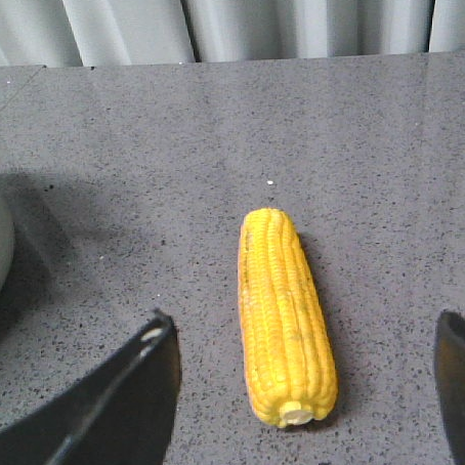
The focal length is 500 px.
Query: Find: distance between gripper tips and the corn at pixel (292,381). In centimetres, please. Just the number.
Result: 15.3
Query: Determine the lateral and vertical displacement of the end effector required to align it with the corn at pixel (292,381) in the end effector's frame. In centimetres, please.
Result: 0.6 left; 10.2 down
